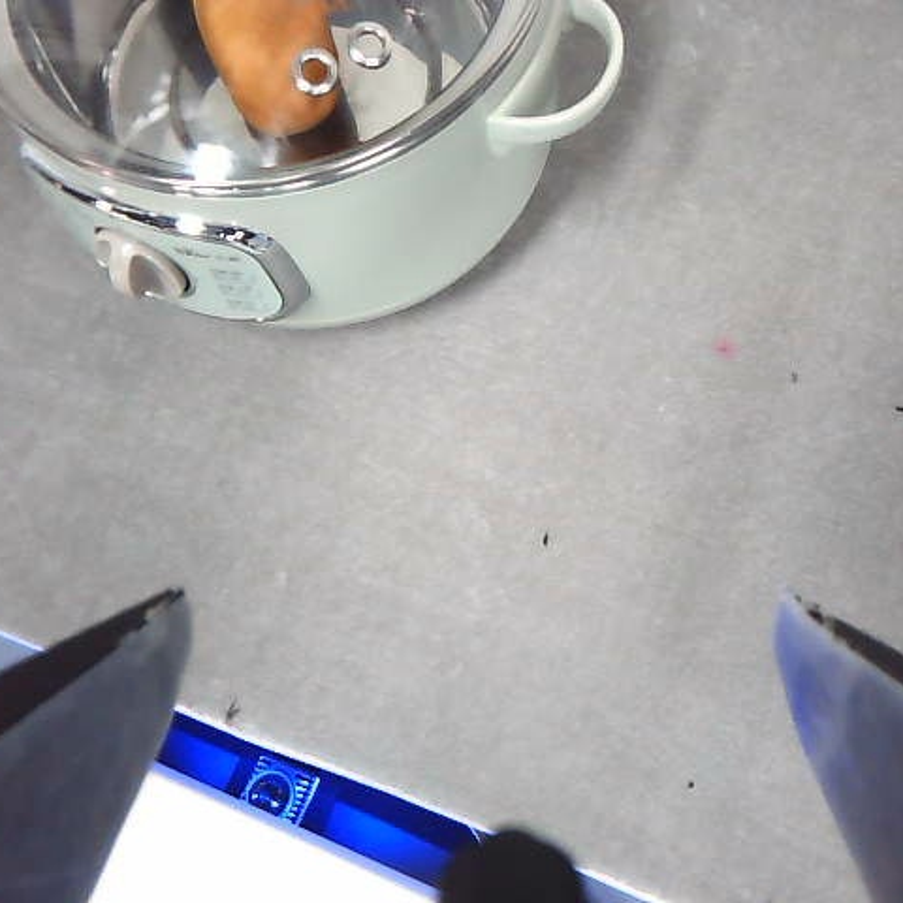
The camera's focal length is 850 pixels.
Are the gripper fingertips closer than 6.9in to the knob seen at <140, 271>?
No.
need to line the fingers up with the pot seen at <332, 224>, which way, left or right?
left
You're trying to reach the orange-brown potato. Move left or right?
left
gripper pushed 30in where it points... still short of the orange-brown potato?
No.
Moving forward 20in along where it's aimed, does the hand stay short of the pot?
No.
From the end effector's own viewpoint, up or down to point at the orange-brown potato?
up
